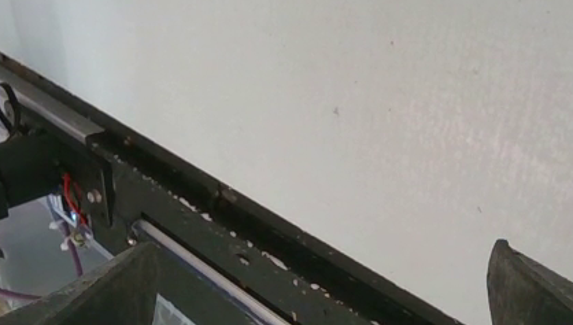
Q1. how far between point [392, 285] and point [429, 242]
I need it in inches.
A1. about 1.9 inches

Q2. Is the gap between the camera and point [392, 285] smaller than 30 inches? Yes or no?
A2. yes

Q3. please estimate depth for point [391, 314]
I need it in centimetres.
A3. about 34.5 centimetres

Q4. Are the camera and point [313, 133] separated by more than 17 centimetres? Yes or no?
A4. yes

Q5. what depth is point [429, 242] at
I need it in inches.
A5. about 12.0 inches

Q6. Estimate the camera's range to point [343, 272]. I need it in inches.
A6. about 14.5 inches

